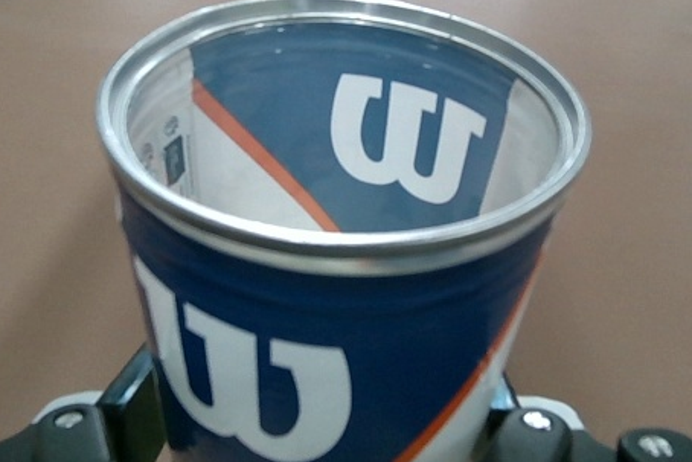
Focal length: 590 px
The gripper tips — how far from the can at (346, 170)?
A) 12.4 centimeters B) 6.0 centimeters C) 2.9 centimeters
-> B)
